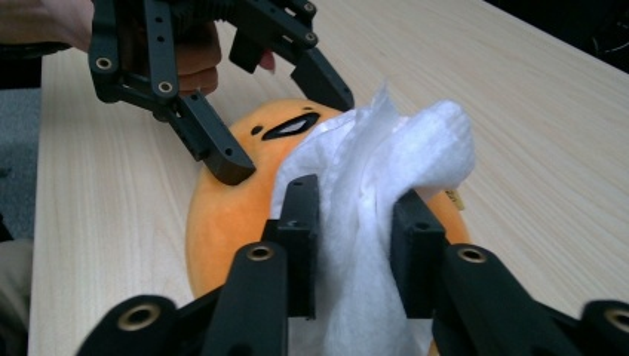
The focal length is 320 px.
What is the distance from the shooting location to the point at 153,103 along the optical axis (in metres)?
0.131

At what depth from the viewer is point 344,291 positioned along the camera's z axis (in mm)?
80

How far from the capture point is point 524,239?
21.9 centimetres

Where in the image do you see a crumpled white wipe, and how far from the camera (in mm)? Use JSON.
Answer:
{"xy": [386, 169], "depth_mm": 92}

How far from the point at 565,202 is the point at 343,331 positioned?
250 mm

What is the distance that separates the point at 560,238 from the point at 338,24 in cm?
34.4

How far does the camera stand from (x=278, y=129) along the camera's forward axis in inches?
5.61

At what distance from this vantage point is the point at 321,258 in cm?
8.2

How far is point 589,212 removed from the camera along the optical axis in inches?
9.38

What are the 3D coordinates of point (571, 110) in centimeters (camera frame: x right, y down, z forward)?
(26.1, -6.8, 32.5)

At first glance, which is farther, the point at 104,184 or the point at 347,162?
the point at 104,184

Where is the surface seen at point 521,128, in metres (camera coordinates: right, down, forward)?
(0.194, -0.047, 0.301)

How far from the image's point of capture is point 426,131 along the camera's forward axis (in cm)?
9.6

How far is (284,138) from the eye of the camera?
0.456ft

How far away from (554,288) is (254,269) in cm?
21.6

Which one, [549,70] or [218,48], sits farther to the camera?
[549,70]

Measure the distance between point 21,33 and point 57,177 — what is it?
96 mm

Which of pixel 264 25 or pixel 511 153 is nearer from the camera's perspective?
pixel 264 25
